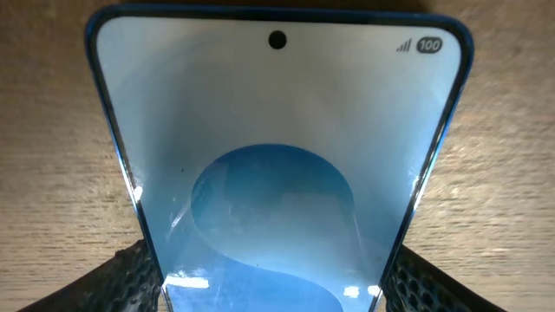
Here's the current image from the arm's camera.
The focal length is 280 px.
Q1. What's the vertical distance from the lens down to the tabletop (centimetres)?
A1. 6.9

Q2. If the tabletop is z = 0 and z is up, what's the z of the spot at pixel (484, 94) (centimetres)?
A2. 0.0

